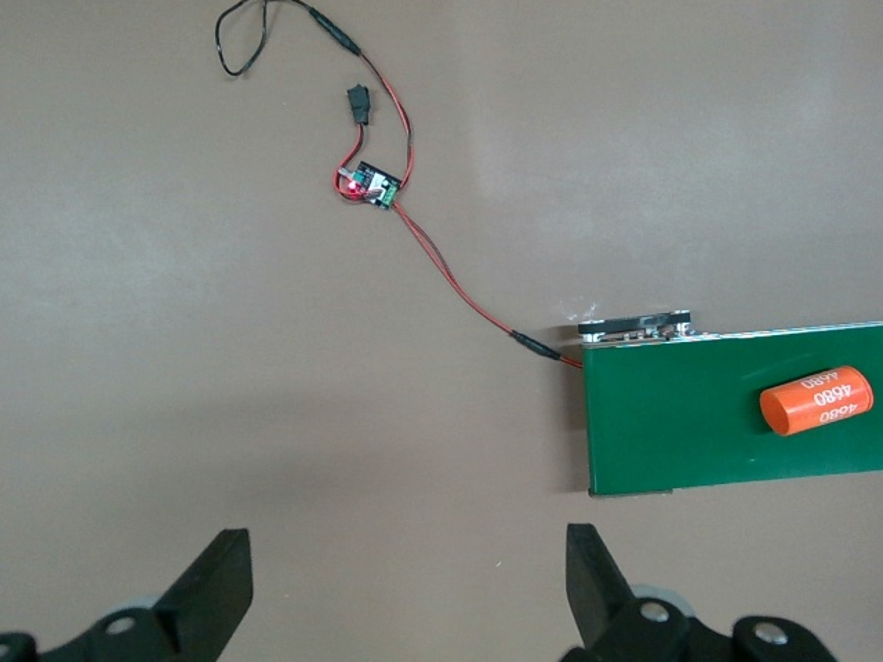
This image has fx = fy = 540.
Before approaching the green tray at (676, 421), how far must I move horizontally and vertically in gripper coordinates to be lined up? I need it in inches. Go 9.4 in right and 2.1 in down.
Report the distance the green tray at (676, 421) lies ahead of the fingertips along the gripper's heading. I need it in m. 0.359 m from the fingertips.
